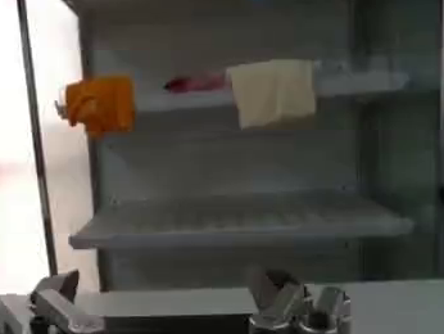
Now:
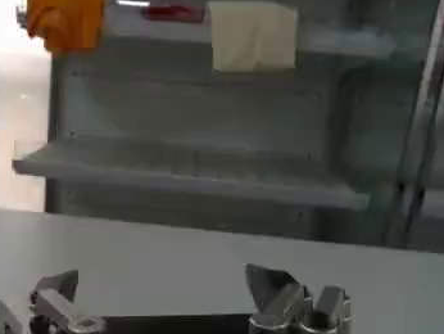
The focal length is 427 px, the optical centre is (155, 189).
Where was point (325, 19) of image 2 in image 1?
[335, 60]
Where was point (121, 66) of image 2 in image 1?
[152, 133]
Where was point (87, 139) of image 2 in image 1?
[131, 205]
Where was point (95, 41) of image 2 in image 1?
[130, 121]
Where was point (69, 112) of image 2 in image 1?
[110, 182]
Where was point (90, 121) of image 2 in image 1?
[130, 188]
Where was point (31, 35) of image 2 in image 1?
[72, 124]
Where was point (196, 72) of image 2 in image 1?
[223, 128]
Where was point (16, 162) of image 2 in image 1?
[72, 237]
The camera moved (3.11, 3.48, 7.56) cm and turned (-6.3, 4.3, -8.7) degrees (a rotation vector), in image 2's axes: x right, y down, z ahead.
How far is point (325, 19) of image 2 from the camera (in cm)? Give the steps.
Match in image 1: (335, 60)
Lens distortion: small
Corrected for the turn = (335, 60) rotated by (6.3, -4.3, 8.7) degrees = (325, 39)
Parallax in y = 39 − 19 = 20 px
Pixels from centre = 39 − 189 = -150 px
Depth = (focal length × move down − pixels from centre × move ahead) / parallax = (427 × 3.48 − (-150) × 7.56) / 20 = (1485.96 − (-1134)) / 20 = 2619.96 / 20 = 131.0 cm
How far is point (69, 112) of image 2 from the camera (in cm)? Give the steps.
Match in image 1: (110, 182)
Lens distortion: small
Corrected for the turn = (110, 182) rotated by (6.3, -4.3, 8.7) degrees = (82, 125)
Parallax in x = 82 − 69 = 13 px
Pixels from centre = 82 − 155 = -73 px
Depth = (focal length × move right − pixels from centre × move ahead) / parallax = (427 × 3.11 − (-73) × 7.56) / 13 = (1327.97 − (-551.88)) / 13 = 1879.85 / 13 = 144.6 cm
